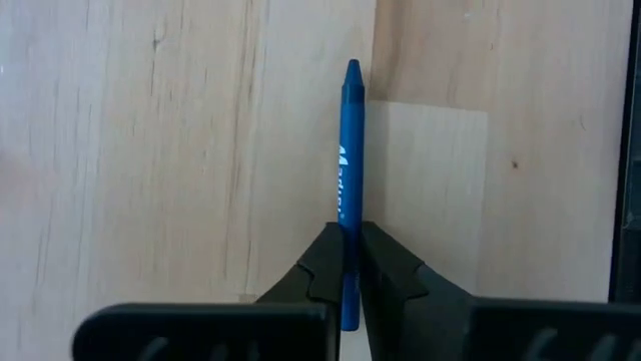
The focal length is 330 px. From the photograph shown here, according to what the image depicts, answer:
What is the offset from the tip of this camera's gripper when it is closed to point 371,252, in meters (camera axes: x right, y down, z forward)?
(0.002, -0.002, -0.028)

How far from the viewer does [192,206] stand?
0.325 ft

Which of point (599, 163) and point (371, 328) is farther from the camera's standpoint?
point (599, 163)

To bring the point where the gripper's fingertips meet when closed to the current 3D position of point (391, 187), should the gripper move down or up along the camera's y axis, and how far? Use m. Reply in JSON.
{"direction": "up", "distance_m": 0.018}

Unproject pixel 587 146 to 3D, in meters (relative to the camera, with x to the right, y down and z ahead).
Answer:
(0.086, -0.012, 0.104)

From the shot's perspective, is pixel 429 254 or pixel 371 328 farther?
pixel 429 254

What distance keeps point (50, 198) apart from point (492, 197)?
0.448 feet

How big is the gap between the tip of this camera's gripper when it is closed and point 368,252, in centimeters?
2.6

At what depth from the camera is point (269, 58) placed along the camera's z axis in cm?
9.8

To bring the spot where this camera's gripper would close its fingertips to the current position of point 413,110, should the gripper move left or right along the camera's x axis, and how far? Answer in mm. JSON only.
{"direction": "right", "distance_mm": 18}

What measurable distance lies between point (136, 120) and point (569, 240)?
142 millimetres

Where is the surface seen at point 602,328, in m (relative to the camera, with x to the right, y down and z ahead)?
(0.032, 0.016, 0.037)

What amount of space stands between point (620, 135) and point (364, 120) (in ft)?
0.281

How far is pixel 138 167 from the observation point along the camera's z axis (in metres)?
0.098

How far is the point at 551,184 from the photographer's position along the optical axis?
0.342 ft

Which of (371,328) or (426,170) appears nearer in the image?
(371,328)

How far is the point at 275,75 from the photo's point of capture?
0.323 feet

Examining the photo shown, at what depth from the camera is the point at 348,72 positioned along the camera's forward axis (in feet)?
0.312

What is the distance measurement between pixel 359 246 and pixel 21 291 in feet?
0.339

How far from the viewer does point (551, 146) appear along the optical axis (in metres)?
0.104

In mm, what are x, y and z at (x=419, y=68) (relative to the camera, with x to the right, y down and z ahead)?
(30, -36, 100)

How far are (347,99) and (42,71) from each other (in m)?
0.090

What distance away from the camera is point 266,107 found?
0.099 m

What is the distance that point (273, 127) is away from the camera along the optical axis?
99mm

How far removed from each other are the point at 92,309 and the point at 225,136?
0.220ft
